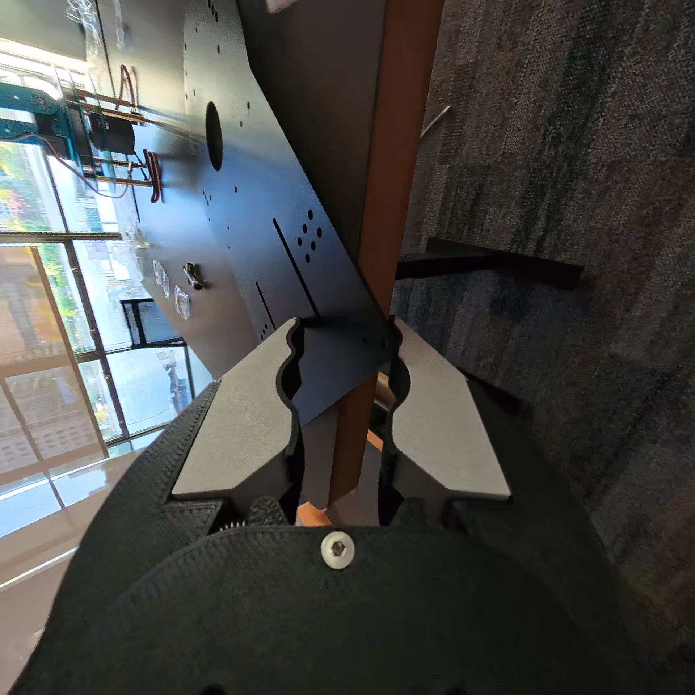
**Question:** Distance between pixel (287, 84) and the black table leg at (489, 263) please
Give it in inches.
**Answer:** 39.5 in.

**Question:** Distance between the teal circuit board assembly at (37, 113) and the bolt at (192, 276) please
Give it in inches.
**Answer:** 8.6 in.

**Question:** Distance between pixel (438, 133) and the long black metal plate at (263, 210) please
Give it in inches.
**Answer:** 50.2 in.

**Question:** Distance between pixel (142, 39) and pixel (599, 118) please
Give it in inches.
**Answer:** 42.3 in.

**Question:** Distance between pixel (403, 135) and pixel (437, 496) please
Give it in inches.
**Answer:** 5.5 in.

